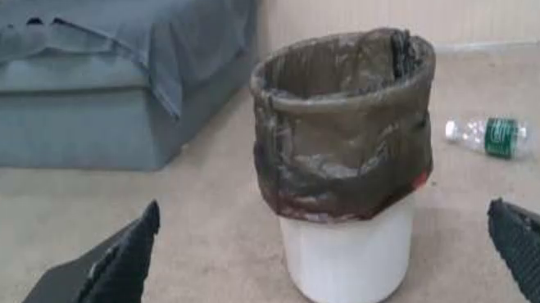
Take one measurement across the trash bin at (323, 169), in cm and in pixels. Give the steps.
True span ~ 23.7 cm
Opposite edges: (256, 169), (431, 169)
Apparent span = 431 - 256 = 175 px
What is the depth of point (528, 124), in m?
0.943
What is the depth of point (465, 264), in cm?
61.2
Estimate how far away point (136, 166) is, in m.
1.069
